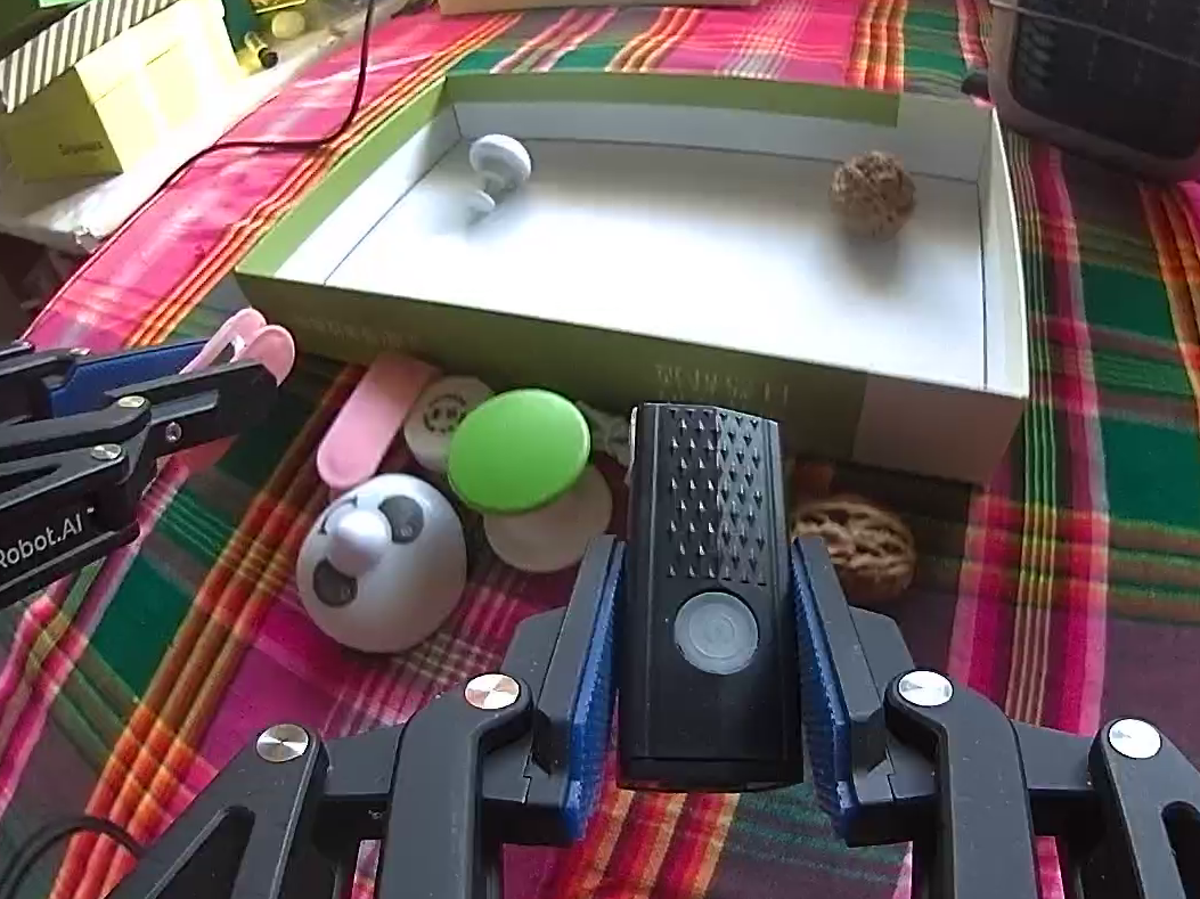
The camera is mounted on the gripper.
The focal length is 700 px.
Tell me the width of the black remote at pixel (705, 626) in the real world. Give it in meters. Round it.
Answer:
~0.03m
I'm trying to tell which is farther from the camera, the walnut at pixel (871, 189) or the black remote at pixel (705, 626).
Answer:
the walnut
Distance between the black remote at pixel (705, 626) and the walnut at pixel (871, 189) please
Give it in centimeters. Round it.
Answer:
~16cm
